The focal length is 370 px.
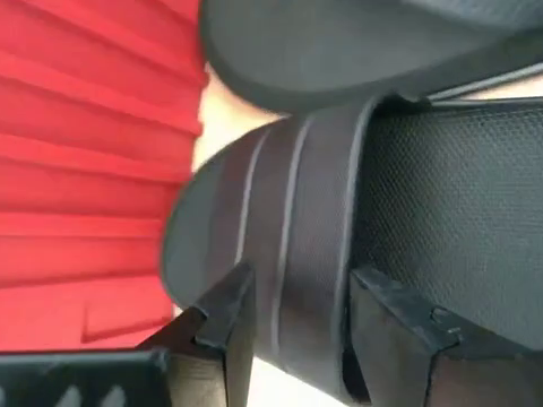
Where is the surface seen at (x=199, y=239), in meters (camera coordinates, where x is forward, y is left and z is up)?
(0.167, 0.033, -0.016)

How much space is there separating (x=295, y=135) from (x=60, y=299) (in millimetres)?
128

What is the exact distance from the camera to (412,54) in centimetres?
13.8

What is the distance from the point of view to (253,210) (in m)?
0.133

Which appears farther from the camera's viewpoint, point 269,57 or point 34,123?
point 269,57

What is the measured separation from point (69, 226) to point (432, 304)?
15.3 cm

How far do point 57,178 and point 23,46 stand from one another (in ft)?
0.176

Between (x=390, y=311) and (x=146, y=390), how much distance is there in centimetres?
5.2

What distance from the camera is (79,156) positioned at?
0.538 feet

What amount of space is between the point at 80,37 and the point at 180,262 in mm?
111

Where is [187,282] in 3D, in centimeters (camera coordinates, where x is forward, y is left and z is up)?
(16.8, 3.9, -3.6)

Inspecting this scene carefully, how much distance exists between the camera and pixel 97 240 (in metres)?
0.176

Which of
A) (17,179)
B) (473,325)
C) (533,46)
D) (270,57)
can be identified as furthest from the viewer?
(270,57)

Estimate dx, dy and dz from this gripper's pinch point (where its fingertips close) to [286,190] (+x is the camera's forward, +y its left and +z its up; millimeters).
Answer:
(12, 3, 24)

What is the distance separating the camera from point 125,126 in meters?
0.183

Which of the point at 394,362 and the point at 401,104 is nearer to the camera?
the point at 394,362

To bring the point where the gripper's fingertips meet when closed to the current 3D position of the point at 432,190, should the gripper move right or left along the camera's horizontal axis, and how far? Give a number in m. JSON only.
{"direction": "right", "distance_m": 0.050}

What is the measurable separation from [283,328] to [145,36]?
0.160 m

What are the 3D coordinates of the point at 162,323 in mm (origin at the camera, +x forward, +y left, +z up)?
(215, 65, -72)

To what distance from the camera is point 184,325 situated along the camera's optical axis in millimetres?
65

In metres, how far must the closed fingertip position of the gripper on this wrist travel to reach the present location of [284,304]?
0.015

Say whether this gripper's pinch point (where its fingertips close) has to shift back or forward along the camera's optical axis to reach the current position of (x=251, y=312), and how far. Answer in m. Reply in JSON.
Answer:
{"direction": "back", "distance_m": 0.021}

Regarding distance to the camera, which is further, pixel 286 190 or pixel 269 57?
pixel 269 57

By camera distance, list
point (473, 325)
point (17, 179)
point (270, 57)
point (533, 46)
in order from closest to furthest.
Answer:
point (473, 325) → point (533, 46) → point (17, 179) → point (270, 57)

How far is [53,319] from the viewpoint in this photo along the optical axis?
16.0 cm

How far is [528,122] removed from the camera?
116 mm

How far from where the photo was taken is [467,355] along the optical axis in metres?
0.054
